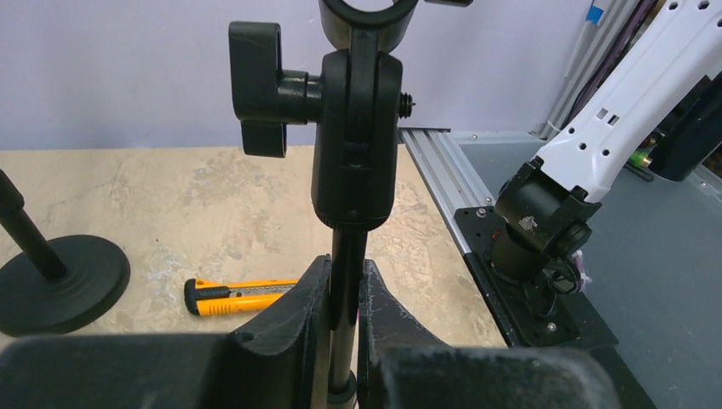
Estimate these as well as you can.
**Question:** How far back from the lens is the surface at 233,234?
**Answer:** ~43.1 cm

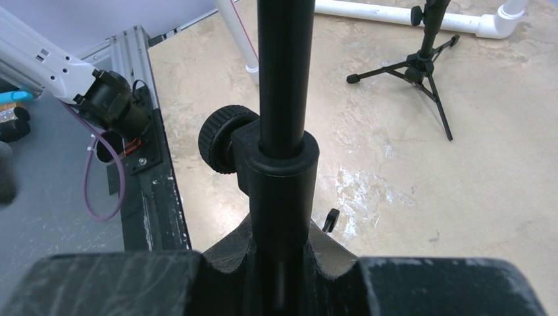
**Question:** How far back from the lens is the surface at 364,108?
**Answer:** ~47.5 cm

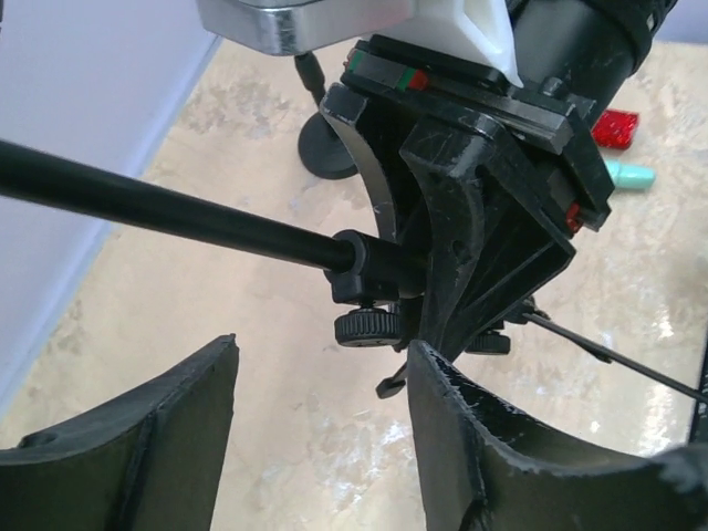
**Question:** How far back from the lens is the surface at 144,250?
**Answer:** ~62.7 cm

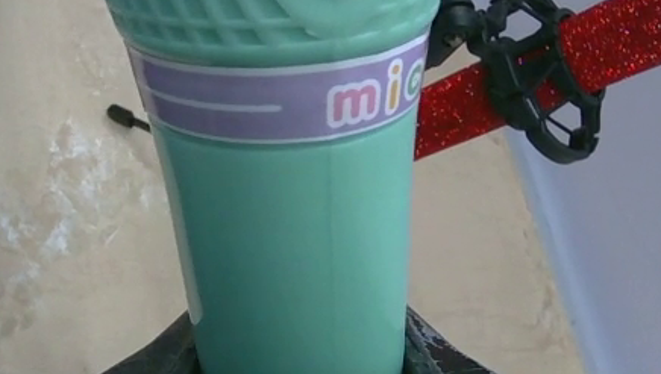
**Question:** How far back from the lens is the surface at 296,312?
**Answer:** ~9.7 cm

